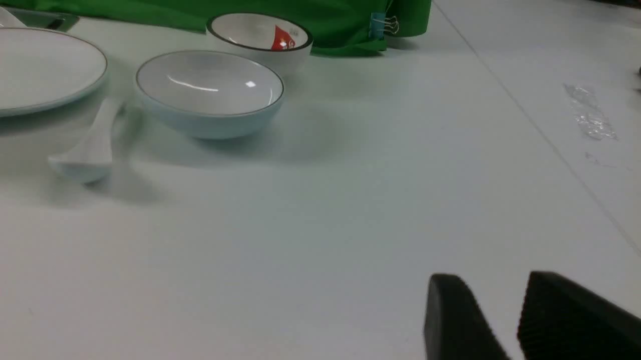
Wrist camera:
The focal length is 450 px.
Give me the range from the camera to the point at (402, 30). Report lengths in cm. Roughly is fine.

65 cm.

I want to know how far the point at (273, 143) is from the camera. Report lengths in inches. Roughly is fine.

16 in.

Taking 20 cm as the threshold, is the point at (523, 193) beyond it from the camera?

Yes.

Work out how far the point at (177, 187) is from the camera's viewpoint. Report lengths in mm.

345 mm.

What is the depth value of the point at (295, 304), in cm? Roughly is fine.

28 cm.

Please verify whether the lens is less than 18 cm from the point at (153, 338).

No.

